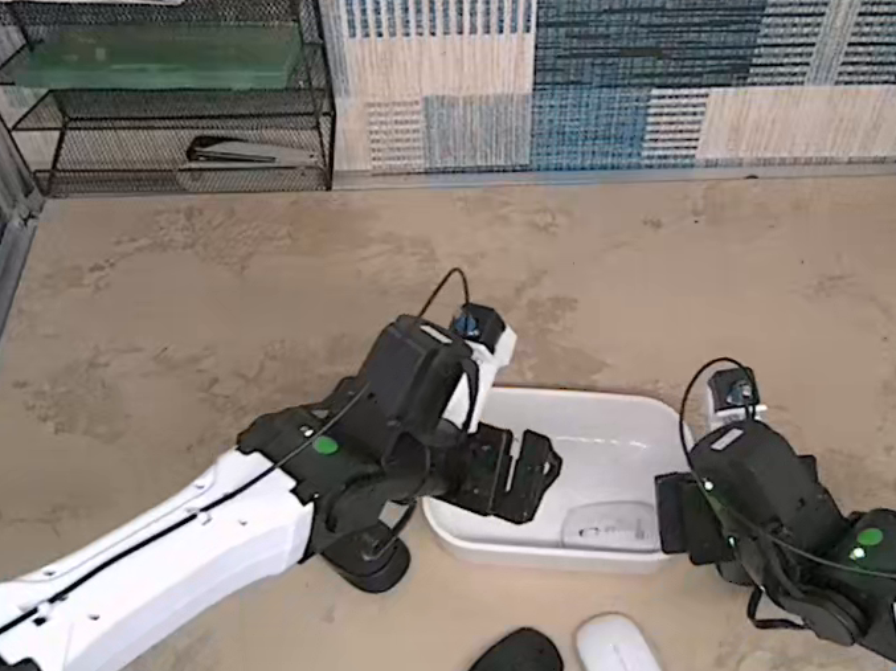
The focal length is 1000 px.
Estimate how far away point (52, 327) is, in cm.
110.7
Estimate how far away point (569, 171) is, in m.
1.27
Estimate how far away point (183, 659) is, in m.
0.87
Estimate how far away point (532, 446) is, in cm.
74.0
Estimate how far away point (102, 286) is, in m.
1.14
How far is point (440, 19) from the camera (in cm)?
110.3
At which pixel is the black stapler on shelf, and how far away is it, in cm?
(203, 144), 112.7 cm
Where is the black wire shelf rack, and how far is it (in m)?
(150, 35), 1.093 m
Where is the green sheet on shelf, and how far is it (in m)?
(53, 57), 1.013 m
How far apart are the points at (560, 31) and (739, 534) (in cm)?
63.4
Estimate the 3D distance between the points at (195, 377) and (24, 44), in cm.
39.8
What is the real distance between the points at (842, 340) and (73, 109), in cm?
91.0
